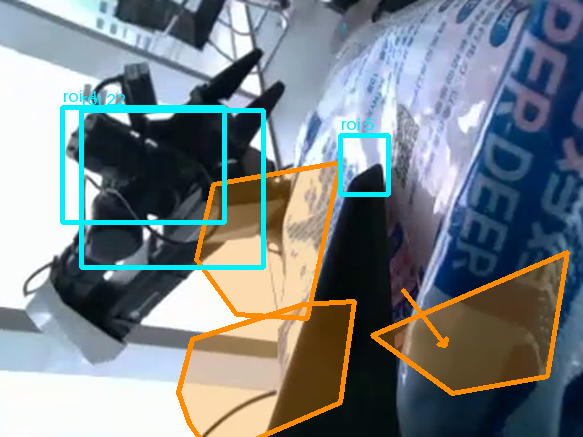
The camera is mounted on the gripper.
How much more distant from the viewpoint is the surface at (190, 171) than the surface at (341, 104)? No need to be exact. 436 millimeters
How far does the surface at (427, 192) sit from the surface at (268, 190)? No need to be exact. 507 millimeters
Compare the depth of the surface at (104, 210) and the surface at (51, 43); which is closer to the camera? The surface at (104, 210)
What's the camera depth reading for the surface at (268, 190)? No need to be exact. 594 millimeters
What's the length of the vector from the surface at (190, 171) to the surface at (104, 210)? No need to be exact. 106 millimeters
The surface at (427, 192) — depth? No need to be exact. 90 millimeters
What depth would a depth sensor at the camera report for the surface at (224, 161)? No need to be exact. 576 millimeters
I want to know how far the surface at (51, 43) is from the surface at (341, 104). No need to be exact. 3544 millimeters
